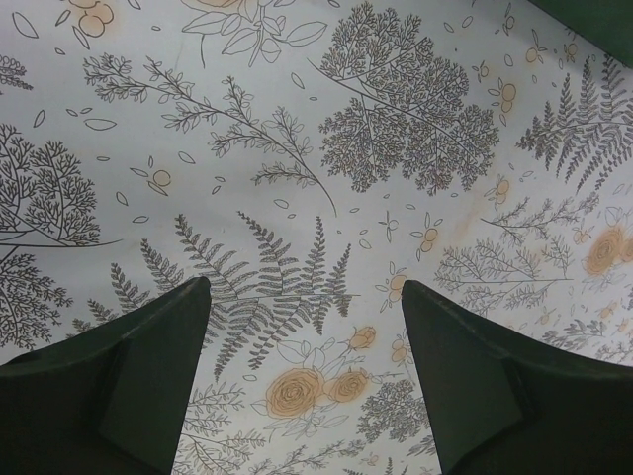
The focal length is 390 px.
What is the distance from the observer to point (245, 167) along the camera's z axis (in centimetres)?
18.6

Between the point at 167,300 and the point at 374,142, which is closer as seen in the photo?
the point at 167,300

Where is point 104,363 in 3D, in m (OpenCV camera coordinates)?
(-0.039, 0.024, 0.074)

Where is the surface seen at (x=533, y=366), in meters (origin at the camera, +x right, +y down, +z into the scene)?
(0.039, 0.022, 0.067)

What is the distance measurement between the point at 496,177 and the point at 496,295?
0.096 metres

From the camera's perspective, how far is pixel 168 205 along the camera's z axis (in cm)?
17.8

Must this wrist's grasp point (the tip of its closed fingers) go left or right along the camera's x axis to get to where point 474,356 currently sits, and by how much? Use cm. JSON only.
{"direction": "right", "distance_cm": 3.8}

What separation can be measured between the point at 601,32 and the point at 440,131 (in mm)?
116

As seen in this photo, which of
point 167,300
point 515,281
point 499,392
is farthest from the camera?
point 515,281

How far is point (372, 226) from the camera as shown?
226mm

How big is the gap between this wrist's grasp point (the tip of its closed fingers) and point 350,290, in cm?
9.3

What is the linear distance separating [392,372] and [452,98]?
18.8 cm

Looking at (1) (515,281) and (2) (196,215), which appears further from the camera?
(1) (515,281)

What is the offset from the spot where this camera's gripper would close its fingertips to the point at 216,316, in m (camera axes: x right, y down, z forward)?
(-0.049, 0.022, 0.059)

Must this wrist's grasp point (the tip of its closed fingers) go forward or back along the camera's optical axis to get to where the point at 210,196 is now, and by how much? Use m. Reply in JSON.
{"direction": "forward", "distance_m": 0.035}

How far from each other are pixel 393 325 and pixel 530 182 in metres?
0.136

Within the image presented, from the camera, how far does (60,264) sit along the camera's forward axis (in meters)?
0.170

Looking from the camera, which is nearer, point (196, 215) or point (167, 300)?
point (167, 300)

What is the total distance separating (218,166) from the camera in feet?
0.592

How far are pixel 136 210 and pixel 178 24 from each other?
80mm

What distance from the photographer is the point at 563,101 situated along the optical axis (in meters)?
0.248

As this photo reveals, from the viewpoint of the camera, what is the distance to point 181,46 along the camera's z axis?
15.7cm

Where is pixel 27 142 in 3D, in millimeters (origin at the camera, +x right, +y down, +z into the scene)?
(-110, -39, 149)

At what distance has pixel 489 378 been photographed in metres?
0.079

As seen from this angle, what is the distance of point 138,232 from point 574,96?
0.277m

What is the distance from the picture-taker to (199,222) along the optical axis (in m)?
0.186

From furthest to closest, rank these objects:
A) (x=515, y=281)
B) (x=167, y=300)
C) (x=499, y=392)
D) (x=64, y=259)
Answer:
(x=515, y=281)
(x=64, y=259)
(x=167, y=300)
(x=499, y=392)
